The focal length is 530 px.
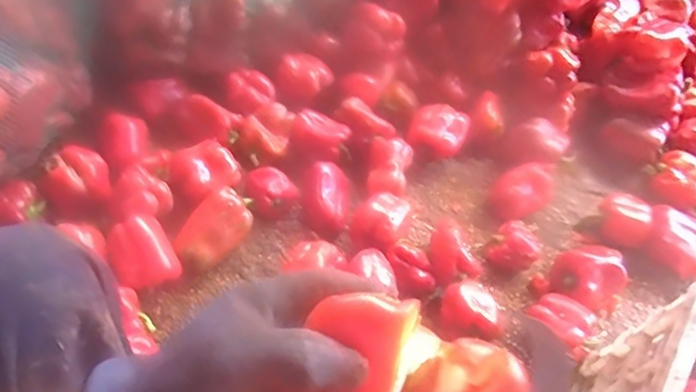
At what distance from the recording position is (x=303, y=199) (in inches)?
32.39

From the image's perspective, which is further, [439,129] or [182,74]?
[182,74]

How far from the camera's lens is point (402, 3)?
965 millimetres

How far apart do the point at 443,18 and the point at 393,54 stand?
0.371 ft

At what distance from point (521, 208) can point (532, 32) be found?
31.9 centimetres

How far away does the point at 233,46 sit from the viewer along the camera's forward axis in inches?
37.94

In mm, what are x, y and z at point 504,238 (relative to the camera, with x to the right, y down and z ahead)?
(234, 63, 799)

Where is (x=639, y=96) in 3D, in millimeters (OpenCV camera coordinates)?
(492, -168, 901)

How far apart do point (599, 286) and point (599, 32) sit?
1.572ft

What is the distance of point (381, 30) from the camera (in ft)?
3.036

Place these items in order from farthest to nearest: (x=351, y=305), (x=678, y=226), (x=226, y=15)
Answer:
1. (x=226, y=15)
2. (x=678, y=226)
3. (x=351, y=305)

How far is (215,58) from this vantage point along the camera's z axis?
0.967m

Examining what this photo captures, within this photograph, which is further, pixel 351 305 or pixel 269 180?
pixel 269 180

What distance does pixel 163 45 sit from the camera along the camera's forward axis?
93.8 cm

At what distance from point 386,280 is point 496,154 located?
0.349 meters

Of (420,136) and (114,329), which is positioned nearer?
(114,329)

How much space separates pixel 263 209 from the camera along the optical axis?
83.0 cm

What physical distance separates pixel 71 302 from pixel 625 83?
0.909m

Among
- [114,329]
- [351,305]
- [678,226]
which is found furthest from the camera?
[678,226]

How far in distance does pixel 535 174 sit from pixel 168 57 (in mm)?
660

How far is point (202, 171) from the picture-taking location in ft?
2.633

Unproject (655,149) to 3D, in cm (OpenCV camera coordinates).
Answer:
(51.2, -7.8, 89.1)

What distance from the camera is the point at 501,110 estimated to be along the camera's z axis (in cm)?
95.6
